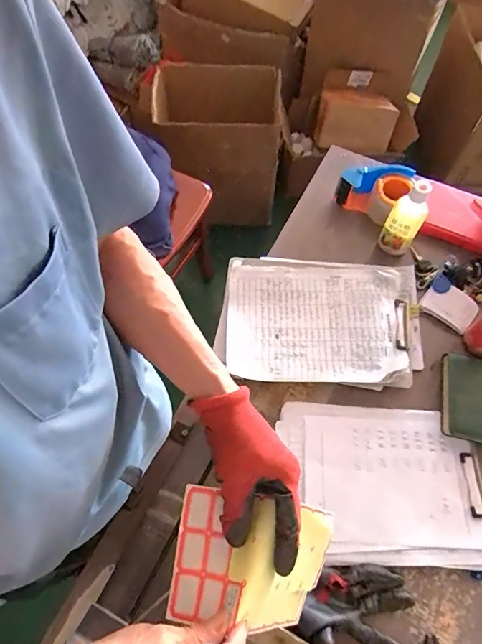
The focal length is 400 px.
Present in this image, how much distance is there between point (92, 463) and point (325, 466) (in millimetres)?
391

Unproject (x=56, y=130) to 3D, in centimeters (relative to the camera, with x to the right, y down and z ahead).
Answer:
(-10.8, -11.1, 24.8)

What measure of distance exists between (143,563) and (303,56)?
1.796m

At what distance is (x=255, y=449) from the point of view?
0.364 m

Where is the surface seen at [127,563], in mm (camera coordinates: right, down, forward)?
(-153, 327, 529)

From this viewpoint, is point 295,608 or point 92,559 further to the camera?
point 92,559

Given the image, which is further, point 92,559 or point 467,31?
point 467,31

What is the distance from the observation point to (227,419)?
1.223 ft

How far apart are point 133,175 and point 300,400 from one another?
1.472ft

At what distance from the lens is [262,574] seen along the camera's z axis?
0.350m

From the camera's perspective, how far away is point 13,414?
25.1cm

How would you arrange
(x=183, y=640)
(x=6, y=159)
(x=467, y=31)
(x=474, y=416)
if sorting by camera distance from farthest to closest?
(x=467, y=31), (x=474, y=416), (x=183, y=640), (x=6, y=159)

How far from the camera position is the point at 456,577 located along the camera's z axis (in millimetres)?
534

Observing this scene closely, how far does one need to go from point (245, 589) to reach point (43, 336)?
27.5 centimetres

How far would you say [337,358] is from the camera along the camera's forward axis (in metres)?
0.669

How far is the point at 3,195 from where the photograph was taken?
0.221m

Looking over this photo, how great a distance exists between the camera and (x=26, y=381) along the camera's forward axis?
0.826ft

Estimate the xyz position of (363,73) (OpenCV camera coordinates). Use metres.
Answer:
(0.437, -0.872, 1.485)

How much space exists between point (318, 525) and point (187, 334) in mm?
241

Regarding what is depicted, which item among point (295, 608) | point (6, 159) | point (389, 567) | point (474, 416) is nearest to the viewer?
point (6, 159)

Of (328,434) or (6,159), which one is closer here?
(6,159)

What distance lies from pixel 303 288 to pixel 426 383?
264mm

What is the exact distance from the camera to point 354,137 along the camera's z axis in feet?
5.159
